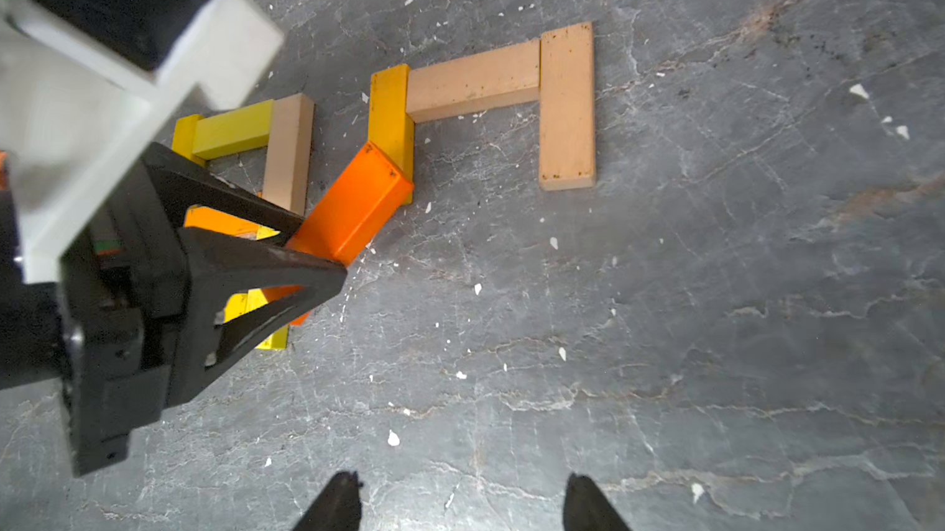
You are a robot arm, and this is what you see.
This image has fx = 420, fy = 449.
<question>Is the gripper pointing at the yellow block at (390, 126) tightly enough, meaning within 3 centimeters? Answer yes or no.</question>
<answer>no</answer>
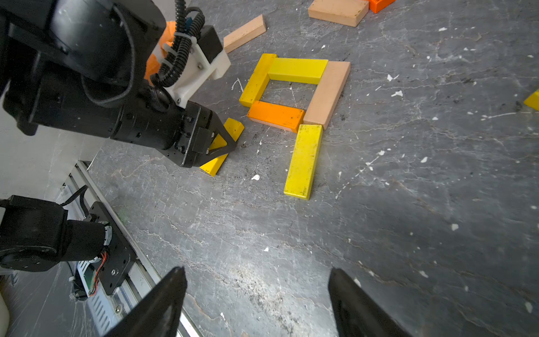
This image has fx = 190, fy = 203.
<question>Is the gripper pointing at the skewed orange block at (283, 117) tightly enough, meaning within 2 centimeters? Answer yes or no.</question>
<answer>no</answer>
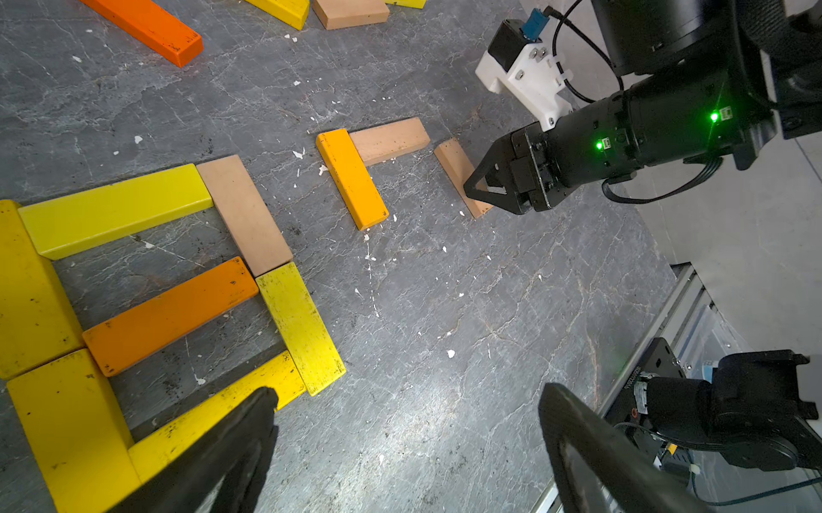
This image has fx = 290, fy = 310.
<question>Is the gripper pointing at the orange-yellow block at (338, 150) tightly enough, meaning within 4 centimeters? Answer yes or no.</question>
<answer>no</answer>
